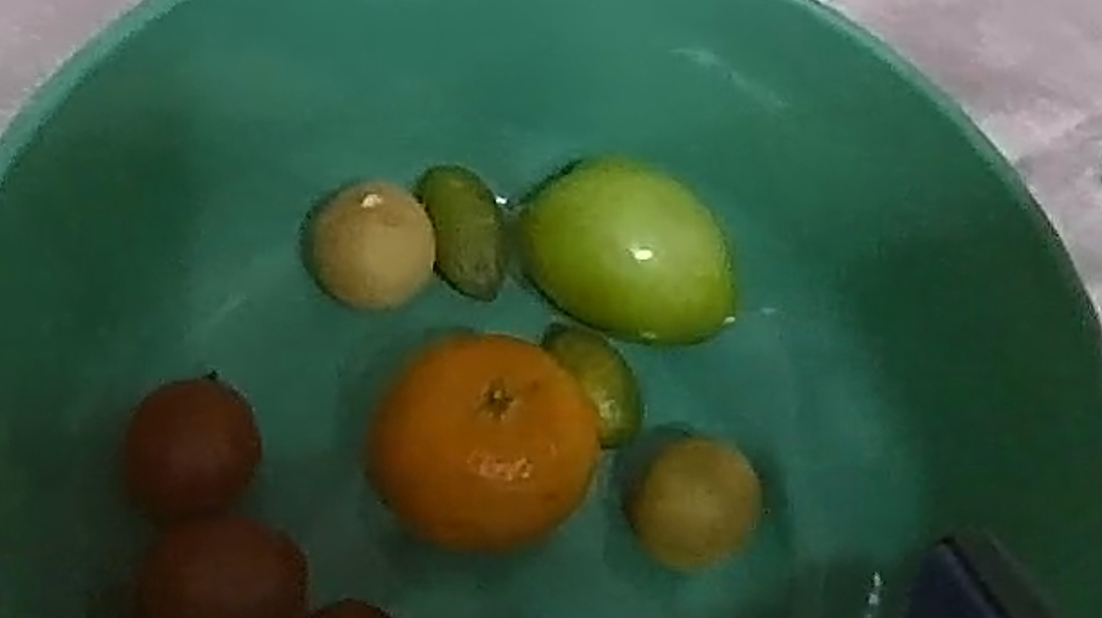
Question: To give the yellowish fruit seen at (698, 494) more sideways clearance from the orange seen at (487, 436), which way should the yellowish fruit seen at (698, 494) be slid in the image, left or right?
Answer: right

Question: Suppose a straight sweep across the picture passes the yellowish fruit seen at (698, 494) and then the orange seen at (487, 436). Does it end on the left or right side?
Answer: left

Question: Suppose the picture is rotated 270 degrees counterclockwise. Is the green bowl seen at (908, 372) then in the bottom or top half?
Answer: bottom

